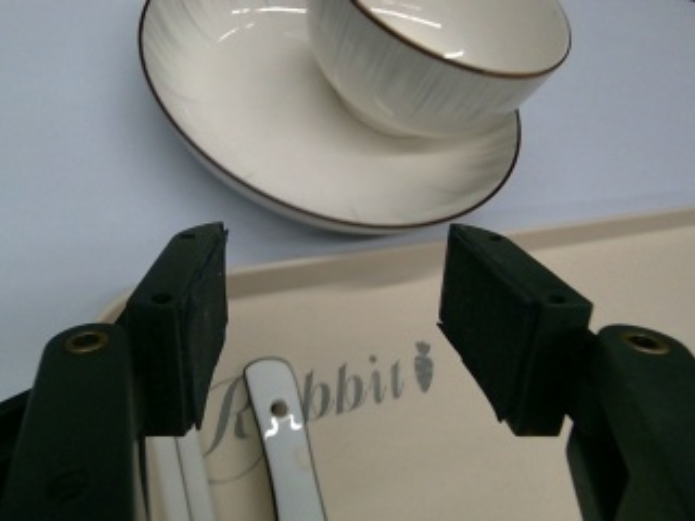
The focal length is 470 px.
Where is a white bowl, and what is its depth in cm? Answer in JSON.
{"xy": [437, 64], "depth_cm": 16.6}
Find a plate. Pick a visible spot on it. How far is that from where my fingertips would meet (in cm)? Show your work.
Where the fingertips would meet: at (346, 269), depth ≈ 11.2 cm
Plate: at (352, 179), depth ≈ 21.9 cm
Forward = object depth - fingertip depth = 21.9 - 11.2 = 10.7 cm
Right of the fingertips ≈ 1.3 cm
Down from the fingertips ≈ -4.0 cm
Total distance = sqrt(forward^2 + right^2 + down^2) = sqrt(10.7^2 + 1.3^2 + (-4.0)^2) = 11.5 cm
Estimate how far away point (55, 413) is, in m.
0.058
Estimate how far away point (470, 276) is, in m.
0.096
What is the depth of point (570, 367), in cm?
7.8
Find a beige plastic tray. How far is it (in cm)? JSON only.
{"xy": [418, 456], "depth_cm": 16.9}
